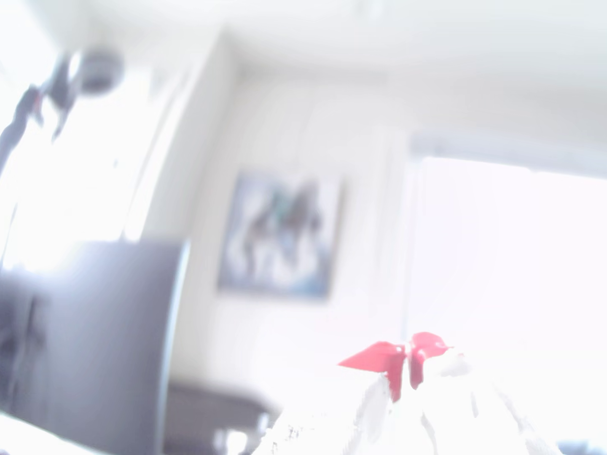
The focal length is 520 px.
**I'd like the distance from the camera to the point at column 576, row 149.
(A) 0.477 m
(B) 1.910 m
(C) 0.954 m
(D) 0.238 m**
C

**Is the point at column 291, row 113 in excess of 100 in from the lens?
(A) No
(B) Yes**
A

